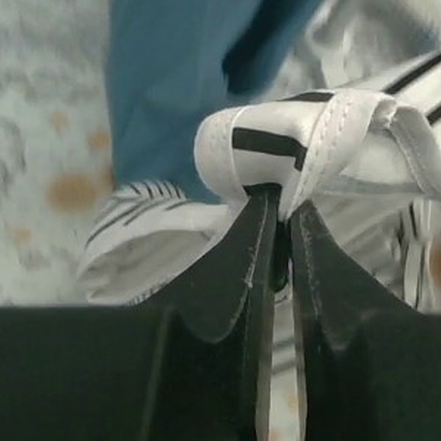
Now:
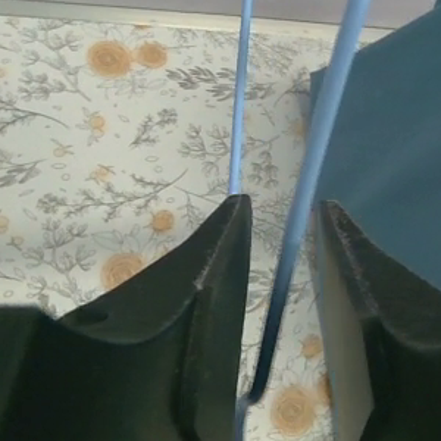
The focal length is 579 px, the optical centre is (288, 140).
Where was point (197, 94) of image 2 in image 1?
out of view
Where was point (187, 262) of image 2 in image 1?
on the gripper
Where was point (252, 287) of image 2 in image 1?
[38, 84]
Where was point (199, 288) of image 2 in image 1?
on the gripper
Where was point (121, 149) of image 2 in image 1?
out of view
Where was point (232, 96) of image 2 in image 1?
out of view
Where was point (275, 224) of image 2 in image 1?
[71, 36]
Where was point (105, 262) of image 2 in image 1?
out of view
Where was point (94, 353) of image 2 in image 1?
on the gripper
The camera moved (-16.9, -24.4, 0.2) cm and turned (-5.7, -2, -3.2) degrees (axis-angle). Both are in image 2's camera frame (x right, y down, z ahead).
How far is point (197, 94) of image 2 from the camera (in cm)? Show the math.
Match in image 1: out of view, so can't triangulate
Depth by eye ≈ 56.4 cm
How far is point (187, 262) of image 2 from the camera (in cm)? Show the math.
Match in image 1: it moves with the camera, so can't triangulate
Depth by eye ≈ 9.8 cm
